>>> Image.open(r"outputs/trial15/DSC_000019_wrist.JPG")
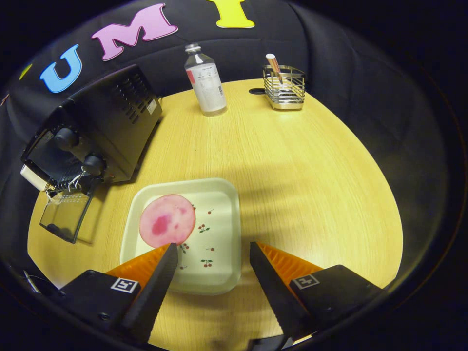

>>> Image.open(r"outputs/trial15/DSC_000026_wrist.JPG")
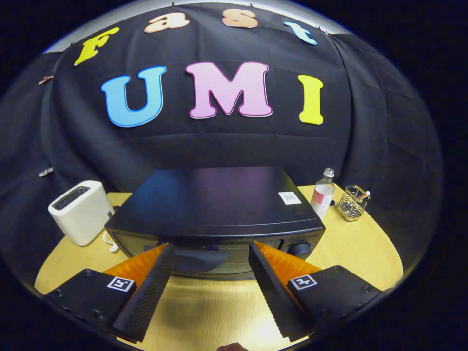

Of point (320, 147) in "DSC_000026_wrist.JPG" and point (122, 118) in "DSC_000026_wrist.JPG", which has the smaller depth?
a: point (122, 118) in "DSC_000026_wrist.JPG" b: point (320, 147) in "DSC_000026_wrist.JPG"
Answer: a
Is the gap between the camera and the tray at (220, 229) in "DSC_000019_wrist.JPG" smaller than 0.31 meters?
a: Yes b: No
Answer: a
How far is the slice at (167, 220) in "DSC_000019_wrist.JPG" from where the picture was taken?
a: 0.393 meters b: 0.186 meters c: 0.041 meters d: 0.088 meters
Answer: b
